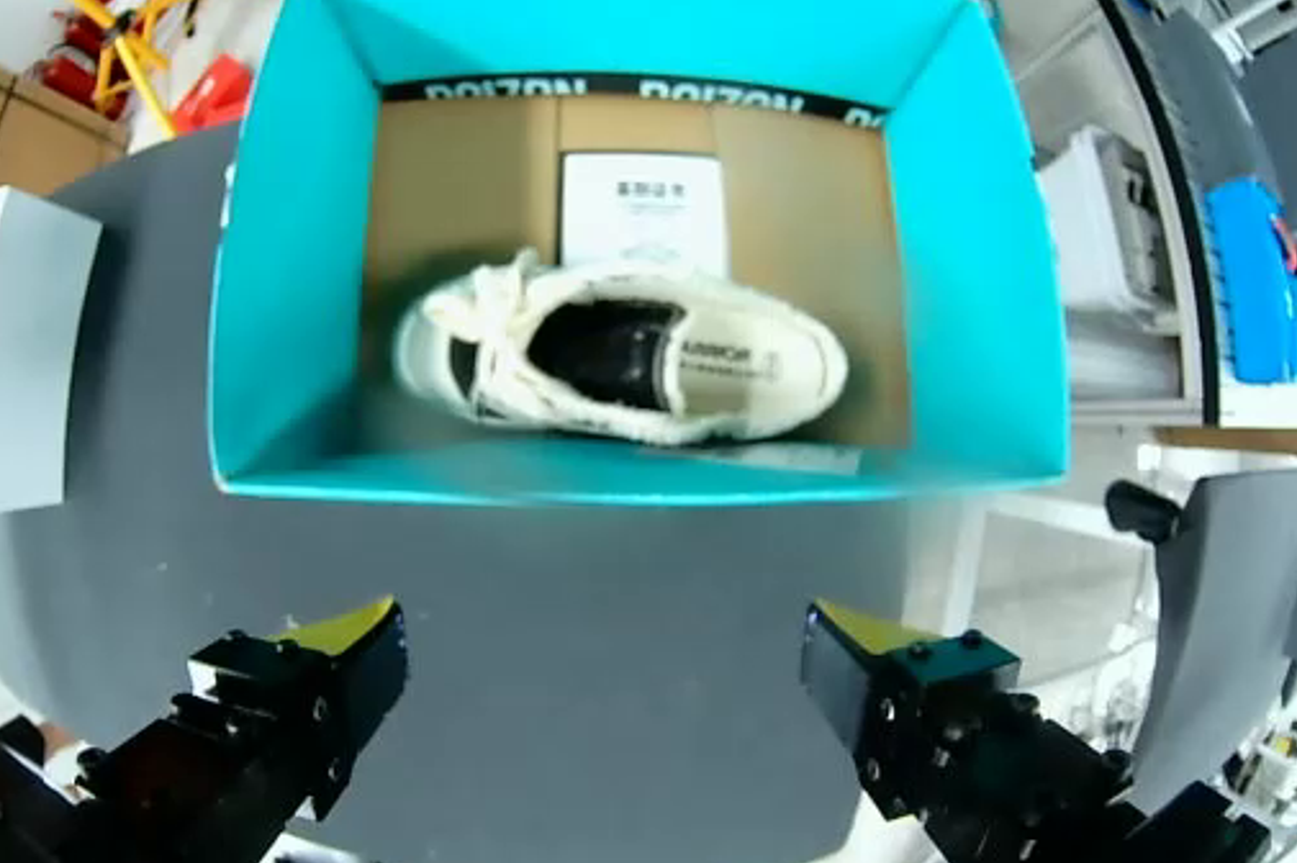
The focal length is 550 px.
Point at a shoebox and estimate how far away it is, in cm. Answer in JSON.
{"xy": [417, 122], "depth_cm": 33.7}
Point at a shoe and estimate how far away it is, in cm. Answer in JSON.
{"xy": [651, 353], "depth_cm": 26.1}
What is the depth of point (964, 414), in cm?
28.4
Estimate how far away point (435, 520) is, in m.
0.347
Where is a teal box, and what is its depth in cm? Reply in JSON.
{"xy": [417, 11], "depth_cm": 24.4}
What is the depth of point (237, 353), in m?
0.205
